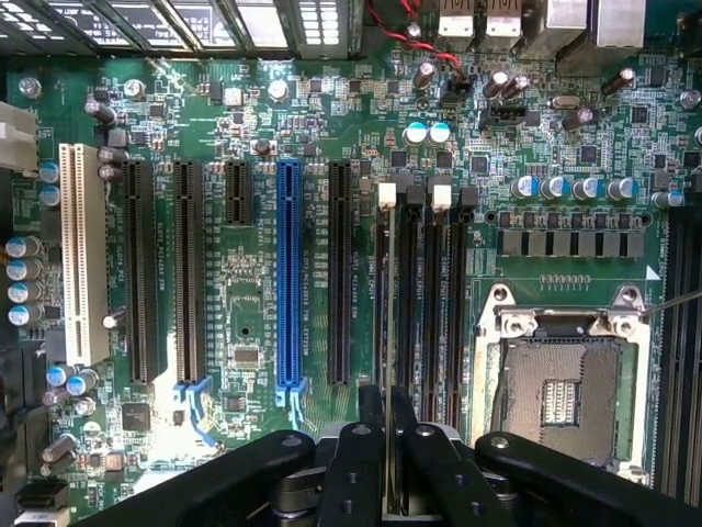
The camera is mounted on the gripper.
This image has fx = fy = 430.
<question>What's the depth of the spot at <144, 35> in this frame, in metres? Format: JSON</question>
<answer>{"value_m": 0.160}</answer>
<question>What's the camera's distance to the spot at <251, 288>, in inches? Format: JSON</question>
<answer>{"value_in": 7.1}</answer>
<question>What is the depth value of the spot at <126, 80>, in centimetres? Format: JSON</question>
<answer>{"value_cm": 17.4}</answer>
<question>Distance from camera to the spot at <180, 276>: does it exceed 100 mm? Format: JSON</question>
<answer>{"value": true}</answer>
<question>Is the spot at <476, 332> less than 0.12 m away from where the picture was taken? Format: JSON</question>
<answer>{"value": false}</answer>
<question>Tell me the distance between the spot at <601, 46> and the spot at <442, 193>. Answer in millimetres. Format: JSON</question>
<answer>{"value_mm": 73}</answer>
